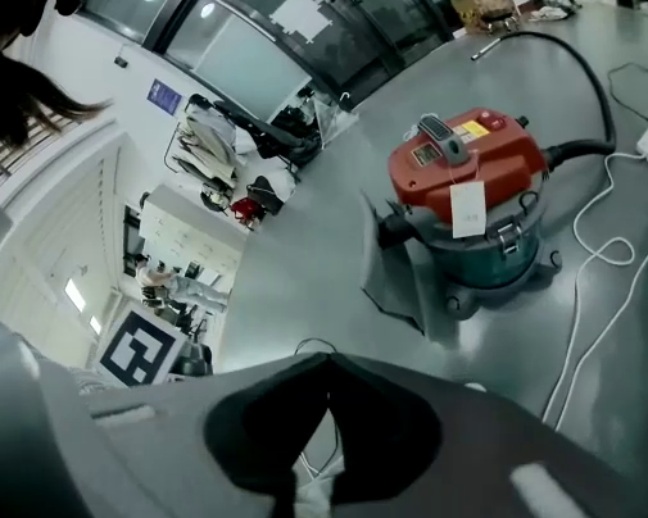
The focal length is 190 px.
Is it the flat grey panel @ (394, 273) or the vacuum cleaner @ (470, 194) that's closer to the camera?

the vacuum cleaner

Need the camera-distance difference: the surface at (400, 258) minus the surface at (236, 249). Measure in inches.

-96.3 inches

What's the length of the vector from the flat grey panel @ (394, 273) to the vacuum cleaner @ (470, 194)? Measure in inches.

8.6 inches

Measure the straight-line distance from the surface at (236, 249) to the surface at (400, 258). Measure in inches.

115.0 inches

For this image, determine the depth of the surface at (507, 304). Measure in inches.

15.7 inches

